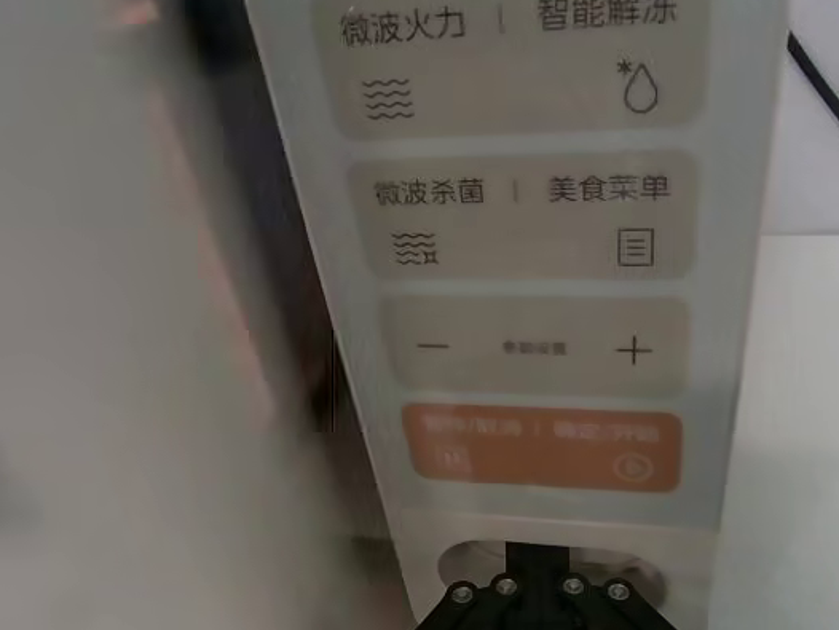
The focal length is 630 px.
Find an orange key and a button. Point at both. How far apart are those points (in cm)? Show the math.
Orange key: at (539, 450), depth ≈ 13.4 cm
Button: at (646, 565), depth ≈ 14.9 cm
Difference in the image plane ≈ 4.1 cm
Depth difference = 14.9 − 13.4 = 1.5 cm
Total distance = √(difference in the image plane² + depth difference²) = √(4.1² + 1.5²) = 4.4 cm
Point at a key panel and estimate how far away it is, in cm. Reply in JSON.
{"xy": [520, 241], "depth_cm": 10.9}
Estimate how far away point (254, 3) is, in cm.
9.5
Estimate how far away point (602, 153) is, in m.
0.098
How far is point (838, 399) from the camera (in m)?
0.271
